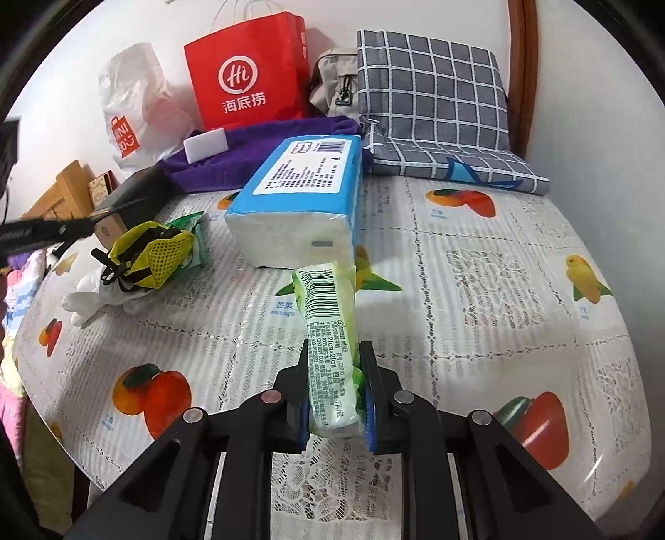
farther from viewpoint pixel (x=211, y=224) vs pixel (x=314, y=277): Pixel (x=211, y=224)
farther from viewpoint pixel (x=485, y=417) vs pixel (x=510, y=242): Pixel (x=510, y=242)
farther from viewpoint pixel (x=543, y=191) vs pixel (x=505, y=392): Pixel (x=543, y=191)
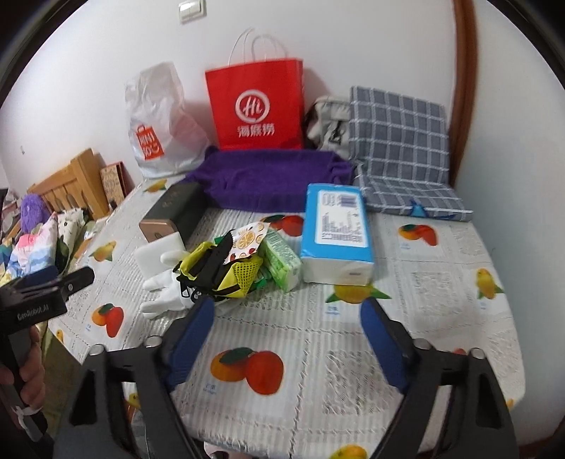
farther from viewpoint pixel (x=361, y=396) vs pixel (x=472, y=239): Pixel (x=472, y=239)
farther from viewpoint pixel (x=125, y=277) vs pixel (x=165, y=197): Pixel (x=165, y=197)
farther from viewpoint pixel (x=326, y=204) vs pixel (x=362, y=298): Pixel (x=326, y=204)
